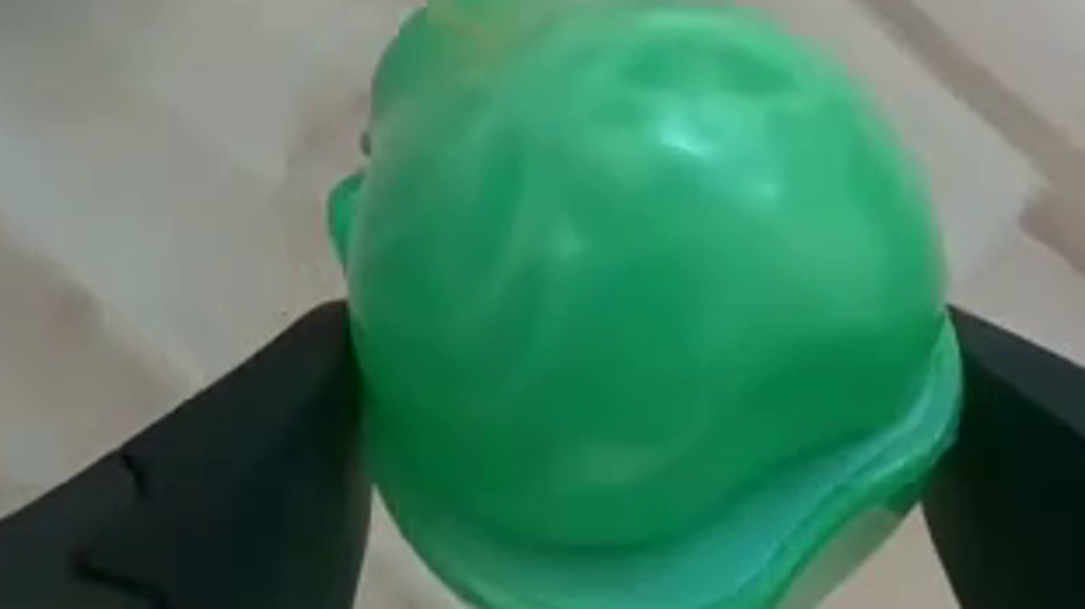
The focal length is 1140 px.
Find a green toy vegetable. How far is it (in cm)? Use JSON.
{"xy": [638, 344], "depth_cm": 8.0}
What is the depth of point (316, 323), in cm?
9.8
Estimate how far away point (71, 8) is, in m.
0.275
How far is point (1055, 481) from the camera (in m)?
0.080
